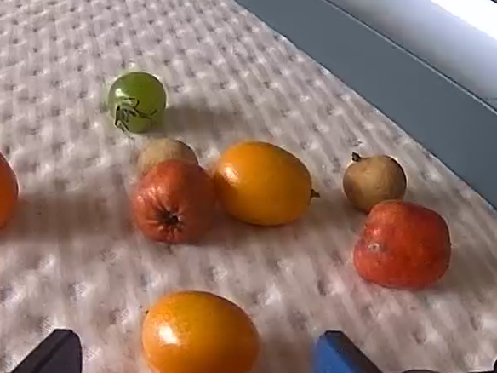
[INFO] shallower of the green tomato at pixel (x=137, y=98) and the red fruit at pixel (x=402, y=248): red fruit
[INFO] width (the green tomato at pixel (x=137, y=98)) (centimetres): 3
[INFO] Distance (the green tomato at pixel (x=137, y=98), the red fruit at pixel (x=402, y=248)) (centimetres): 14
